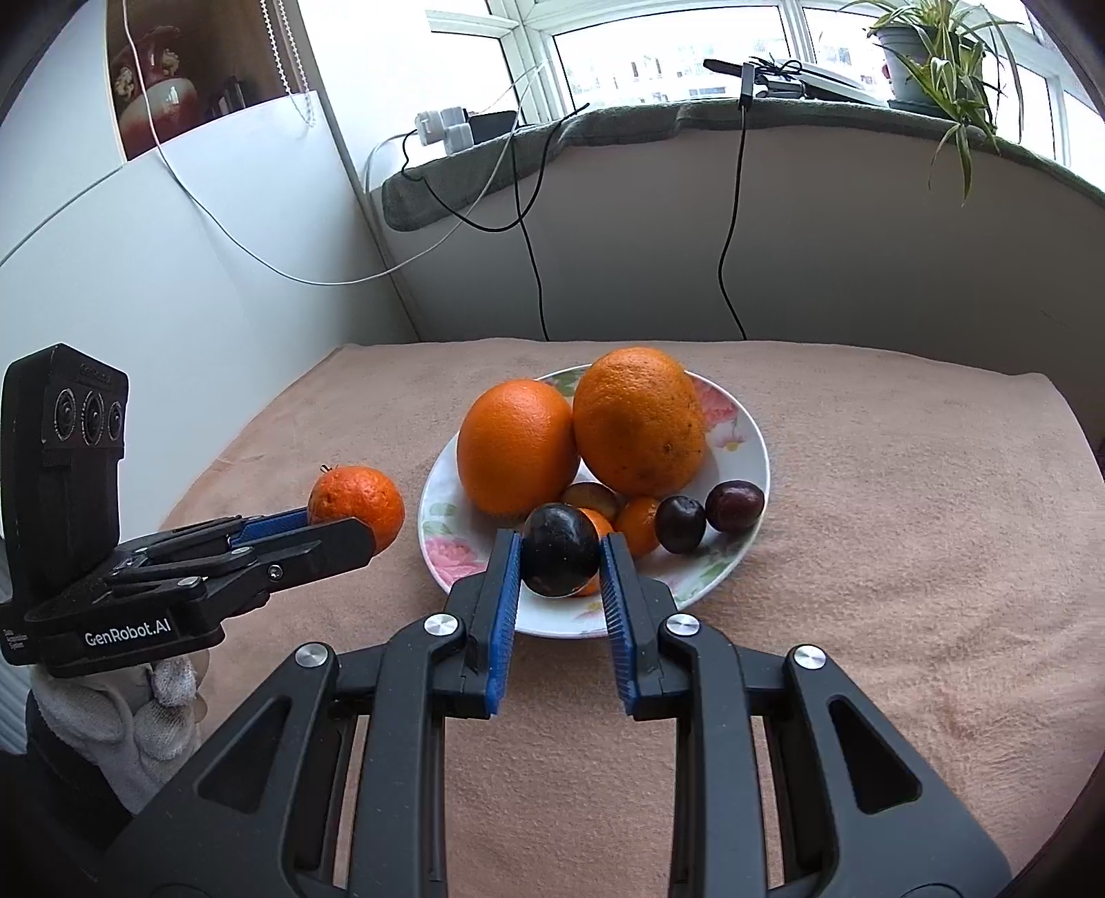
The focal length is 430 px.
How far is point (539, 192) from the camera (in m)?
0.42
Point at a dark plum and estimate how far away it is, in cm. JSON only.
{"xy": [558, 535], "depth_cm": 11.7}
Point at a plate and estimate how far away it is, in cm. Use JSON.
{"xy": [454, 531], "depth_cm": 21.4}
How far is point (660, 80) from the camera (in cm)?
83.0
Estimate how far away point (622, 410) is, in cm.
18.0
